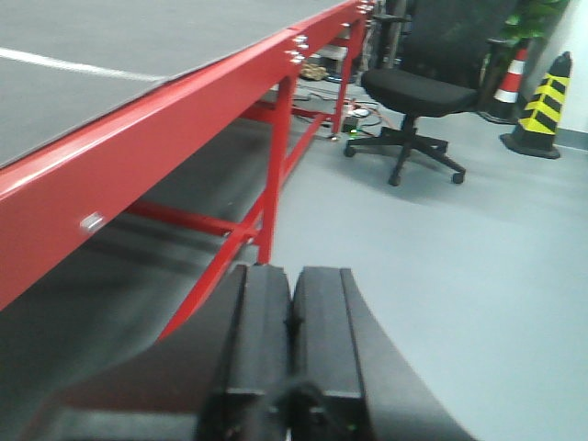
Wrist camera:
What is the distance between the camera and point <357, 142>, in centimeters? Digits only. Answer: 244.0
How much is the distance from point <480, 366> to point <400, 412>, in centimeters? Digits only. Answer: 140.9
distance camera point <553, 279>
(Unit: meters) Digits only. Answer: 1.702
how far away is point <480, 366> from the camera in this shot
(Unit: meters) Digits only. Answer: 1.294
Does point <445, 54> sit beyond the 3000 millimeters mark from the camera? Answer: no
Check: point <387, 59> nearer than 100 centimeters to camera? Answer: no
